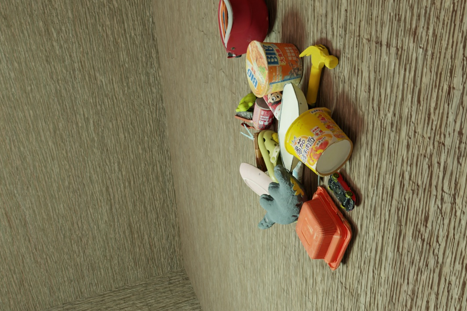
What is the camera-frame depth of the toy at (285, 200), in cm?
117.8
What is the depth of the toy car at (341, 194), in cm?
97.9
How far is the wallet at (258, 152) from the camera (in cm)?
130.6
